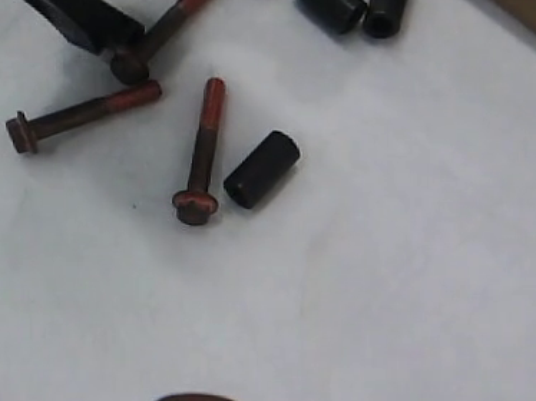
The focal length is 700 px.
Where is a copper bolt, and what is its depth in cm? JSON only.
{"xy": [195, 205], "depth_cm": 26.9}
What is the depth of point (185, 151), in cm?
28.6
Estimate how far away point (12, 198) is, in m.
0.291
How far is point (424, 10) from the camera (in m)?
0.292
